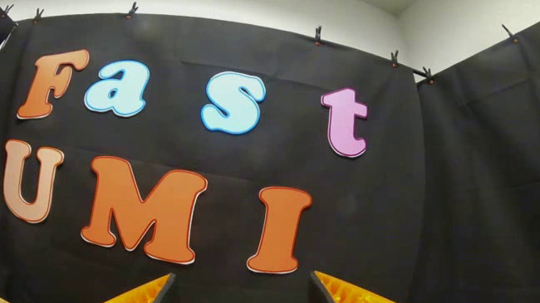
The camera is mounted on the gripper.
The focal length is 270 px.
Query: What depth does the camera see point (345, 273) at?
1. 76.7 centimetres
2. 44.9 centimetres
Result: 1
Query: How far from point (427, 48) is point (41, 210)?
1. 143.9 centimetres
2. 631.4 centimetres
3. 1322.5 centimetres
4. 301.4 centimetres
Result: 4
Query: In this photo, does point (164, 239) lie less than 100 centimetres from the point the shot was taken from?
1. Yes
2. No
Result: 1
